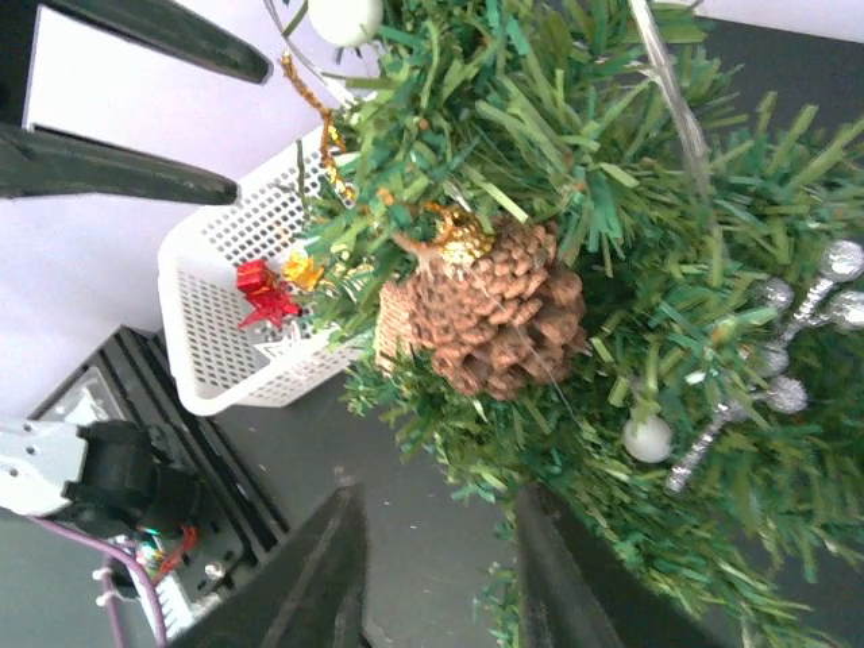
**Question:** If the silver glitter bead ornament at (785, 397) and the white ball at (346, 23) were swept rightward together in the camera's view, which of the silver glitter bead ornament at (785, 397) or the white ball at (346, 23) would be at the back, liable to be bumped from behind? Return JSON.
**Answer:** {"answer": "the white ball"}

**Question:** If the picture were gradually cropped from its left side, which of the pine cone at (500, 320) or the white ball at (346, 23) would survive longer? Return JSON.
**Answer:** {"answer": "the pine cone"}

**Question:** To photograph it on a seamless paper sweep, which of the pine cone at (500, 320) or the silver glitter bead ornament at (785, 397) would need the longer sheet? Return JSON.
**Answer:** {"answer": "the pine cone"}

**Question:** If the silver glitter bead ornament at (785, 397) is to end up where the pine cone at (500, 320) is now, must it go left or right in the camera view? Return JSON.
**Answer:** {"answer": "left"}

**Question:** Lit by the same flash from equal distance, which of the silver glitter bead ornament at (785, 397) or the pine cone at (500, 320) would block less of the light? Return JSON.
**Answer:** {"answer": "the silver glitter bead ornament"}

